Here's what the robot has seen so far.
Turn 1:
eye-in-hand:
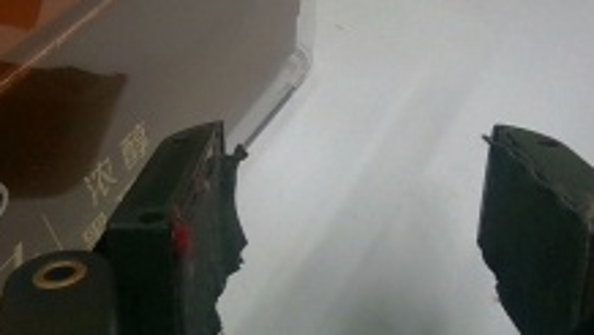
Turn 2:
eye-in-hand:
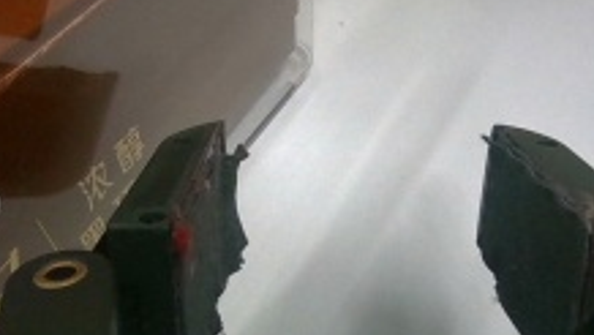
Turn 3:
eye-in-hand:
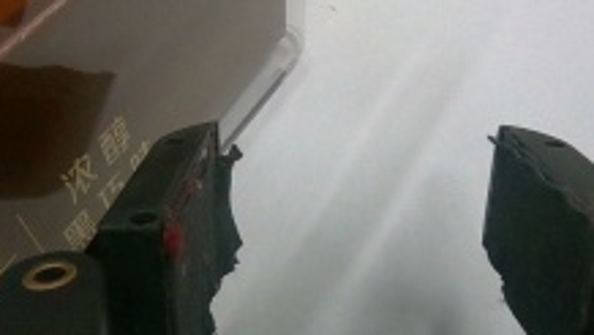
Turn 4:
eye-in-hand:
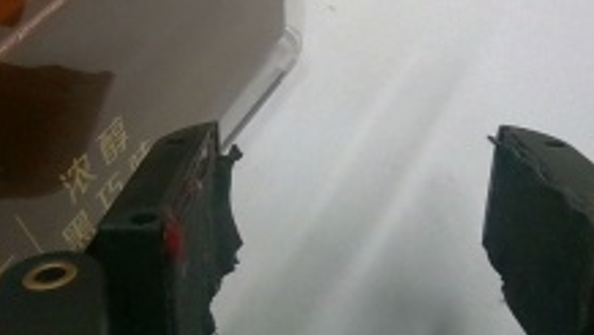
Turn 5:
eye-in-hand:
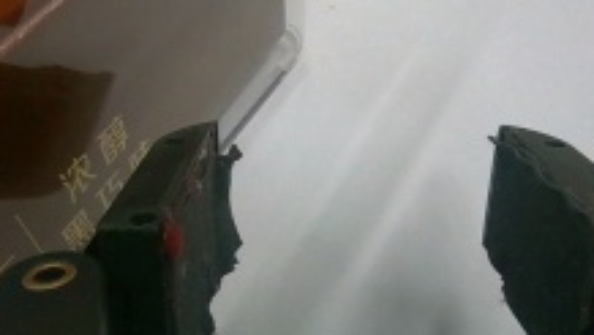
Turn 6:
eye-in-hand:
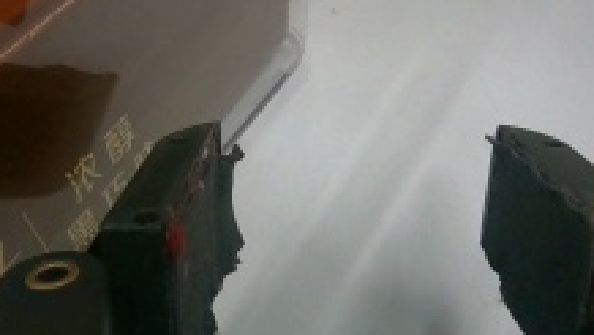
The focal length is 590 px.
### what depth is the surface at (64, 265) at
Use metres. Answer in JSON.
{"answer_m": 0.064}

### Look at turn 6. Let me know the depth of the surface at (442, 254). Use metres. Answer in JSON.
{"answer_m": 0.124}

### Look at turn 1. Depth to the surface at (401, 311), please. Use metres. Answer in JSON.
{"answer_m": 0.121}

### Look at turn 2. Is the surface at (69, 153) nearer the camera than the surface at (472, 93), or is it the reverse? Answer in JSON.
{"answer": "surface at (69, 153)"}

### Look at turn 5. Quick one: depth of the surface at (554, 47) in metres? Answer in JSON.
{"answer_m": 0.160}

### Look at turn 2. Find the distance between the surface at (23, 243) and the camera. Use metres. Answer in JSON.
{"answer_m": 0.090}

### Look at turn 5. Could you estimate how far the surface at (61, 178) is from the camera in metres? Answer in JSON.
{"answer_m": 0.092}

